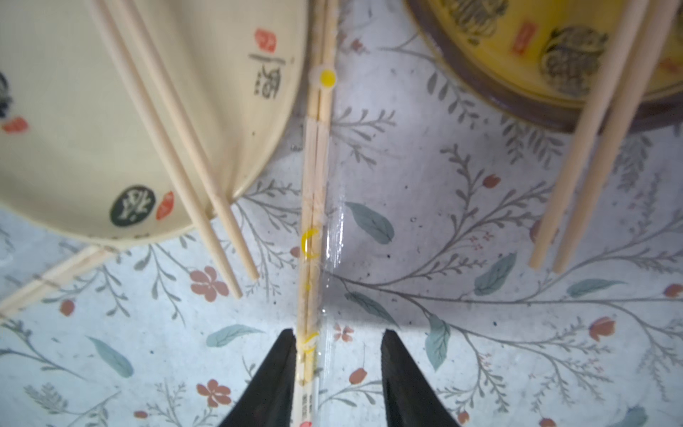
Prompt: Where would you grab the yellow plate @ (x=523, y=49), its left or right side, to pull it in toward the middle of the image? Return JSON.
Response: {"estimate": "left"}

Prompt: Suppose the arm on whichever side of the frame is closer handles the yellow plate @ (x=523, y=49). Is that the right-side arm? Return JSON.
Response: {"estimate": "yes"}

